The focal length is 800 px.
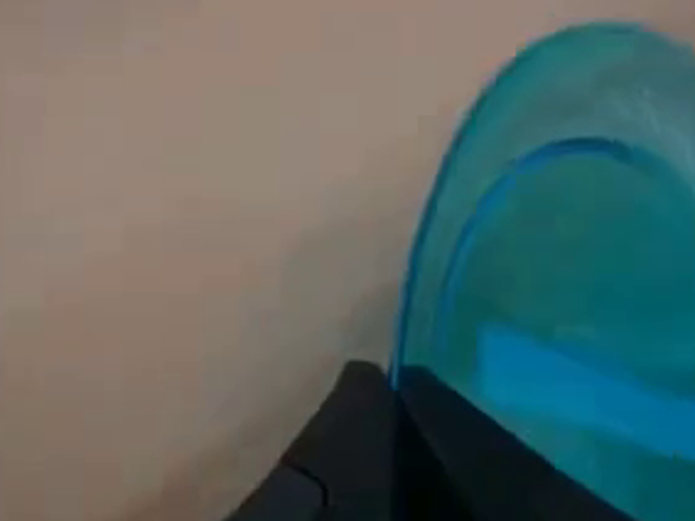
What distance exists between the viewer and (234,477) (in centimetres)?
14.0

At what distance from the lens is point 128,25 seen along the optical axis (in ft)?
0.560

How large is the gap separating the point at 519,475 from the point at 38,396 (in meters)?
0.092

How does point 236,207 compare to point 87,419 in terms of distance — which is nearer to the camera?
point 87,419

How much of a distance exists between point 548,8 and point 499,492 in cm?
18.0

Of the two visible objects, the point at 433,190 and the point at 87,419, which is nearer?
the point at 87,419

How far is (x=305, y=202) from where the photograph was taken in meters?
0.168

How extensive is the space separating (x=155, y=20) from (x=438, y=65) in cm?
6.8

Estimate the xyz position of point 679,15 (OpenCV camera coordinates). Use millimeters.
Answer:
(98, -72, 238)

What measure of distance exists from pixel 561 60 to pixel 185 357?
0.128 meters

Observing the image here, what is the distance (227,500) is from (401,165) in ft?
0.272

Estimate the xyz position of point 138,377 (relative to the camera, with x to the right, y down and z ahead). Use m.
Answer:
(-0.038, 0.021, 0.141)

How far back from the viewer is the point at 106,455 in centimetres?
13.4

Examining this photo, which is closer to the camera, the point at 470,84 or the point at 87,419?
the point at 87,419

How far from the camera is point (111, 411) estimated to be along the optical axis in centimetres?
13.7

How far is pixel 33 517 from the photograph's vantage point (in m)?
0.127

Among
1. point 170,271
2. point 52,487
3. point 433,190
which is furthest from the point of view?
point 433,190

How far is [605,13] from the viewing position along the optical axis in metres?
0.226

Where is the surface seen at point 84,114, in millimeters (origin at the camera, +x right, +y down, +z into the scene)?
(-53, -29, 159)

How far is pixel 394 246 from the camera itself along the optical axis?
6.74 inches

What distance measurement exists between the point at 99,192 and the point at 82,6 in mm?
45

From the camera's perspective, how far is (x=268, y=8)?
18.6cm

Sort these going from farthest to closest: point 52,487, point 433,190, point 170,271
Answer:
point 433,190, point 170,271, point 52,487
